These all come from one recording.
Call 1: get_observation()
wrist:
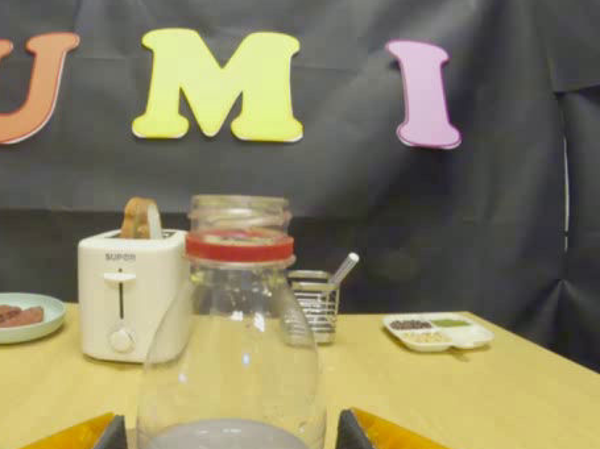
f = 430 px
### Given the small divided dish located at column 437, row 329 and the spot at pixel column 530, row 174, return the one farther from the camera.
The spot at pixel column 530, row 174.

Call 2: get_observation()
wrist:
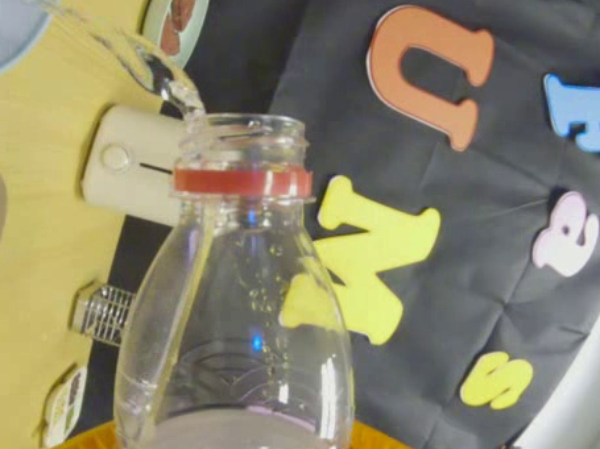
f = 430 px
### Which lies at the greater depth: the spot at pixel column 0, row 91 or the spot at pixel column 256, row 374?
The spot at pixel column 0, row 91.

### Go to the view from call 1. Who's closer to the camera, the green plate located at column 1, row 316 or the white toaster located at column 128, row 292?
The white toaster.

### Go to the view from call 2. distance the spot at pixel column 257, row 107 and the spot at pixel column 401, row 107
29.6 cm.

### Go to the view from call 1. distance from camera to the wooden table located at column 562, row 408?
34.3 cm.

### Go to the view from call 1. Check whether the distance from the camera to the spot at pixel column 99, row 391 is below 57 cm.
Yes.

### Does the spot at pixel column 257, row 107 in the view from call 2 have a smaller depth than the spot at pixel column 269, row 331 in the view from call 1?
No.

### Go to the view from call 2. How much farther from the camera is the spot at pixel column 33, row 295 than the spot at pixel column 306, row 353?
27.7 cm.

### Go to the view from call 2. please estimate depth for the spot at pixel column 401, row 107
84.4 cm.

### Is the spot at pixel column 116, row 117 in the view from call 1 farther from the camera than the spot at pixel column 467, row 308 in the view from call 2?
No.

